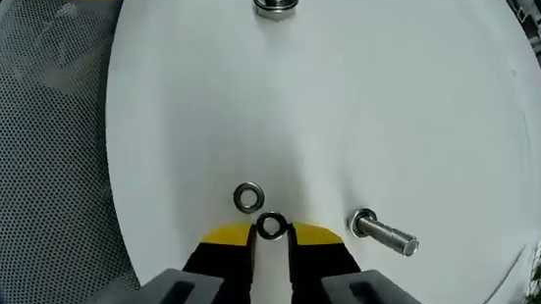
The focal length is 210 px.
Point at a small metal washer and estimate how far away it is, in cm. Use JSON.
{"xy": [246, 208], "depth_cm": 12.5}
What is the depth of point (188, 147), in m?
0.134
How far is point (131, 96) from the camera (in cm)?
14.4
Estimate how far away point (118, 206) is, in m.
0.127
